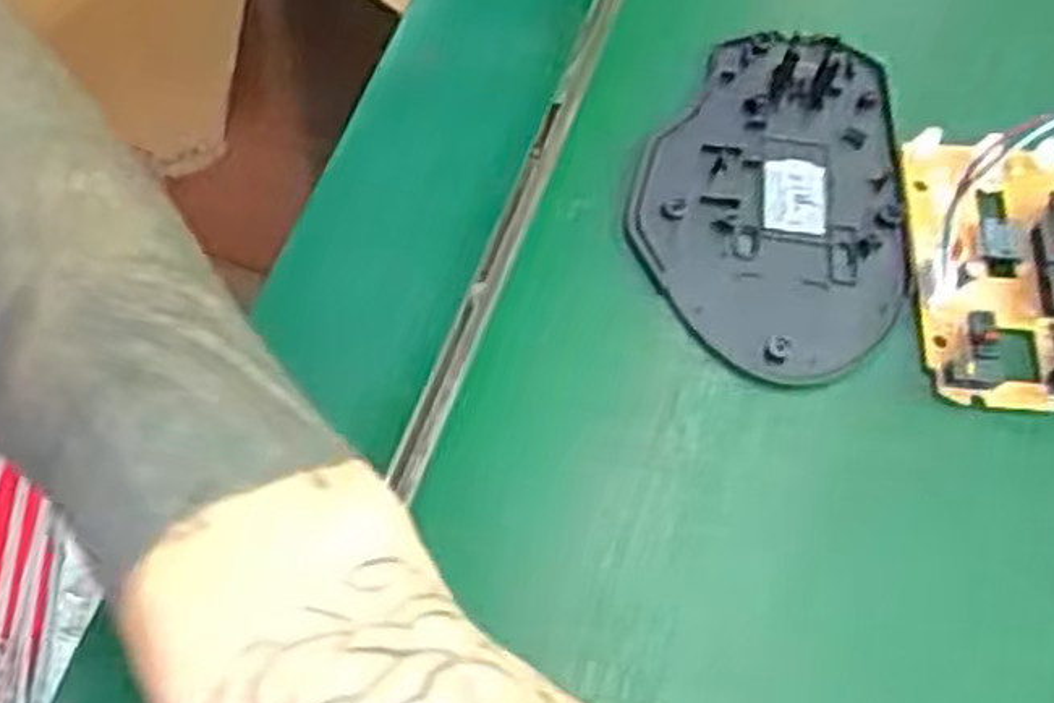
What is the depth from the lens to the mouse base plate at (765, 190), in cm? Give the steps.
Opposite edges: (772, 33), (772, 388)
Real span across the view ≈ 9.9 cm
Span in pixels = 388 − 33 = 355 px
Focal length ≈ 1200 px
Distance = focal length × real span / span in pixels = 1200 × 9.9 / 355 = 33.5 cm
